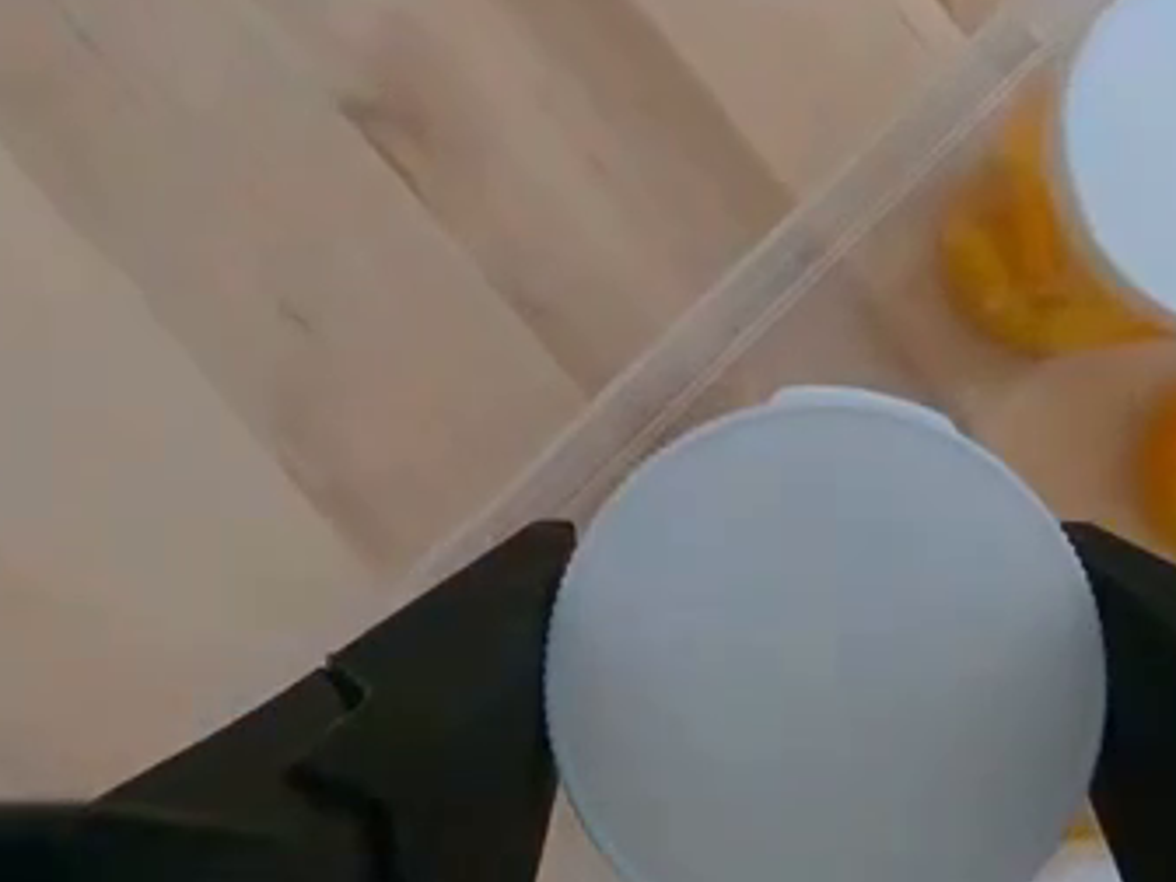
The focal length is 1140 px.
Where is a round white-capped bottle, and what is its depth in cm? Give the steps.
Position in the image: (824, 677)
Edges: (628, 879), (1024, 483)
Size in the image = √((1024 − 628)² + (879 − 483)²) = 560 px
Physical size ≈ 4.5 cm
Distance = focal length × physical size / size in the image = 1140 × 4.5 / 560 = 9.2 cm
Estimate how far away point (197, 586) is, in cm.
18.1
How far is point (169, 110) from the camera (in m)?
0.185
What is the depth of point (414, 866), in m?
0.064
